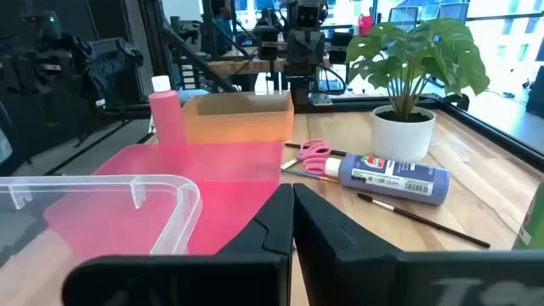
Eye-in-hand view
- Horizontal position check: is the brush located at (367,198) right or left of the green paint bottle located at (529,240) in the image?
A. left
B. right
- A.
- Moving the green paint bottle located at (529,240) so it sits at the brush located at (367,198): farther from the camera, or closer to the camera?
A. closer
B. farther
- B.
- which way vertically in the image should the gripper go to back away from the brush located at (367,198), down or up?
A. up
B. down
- A.
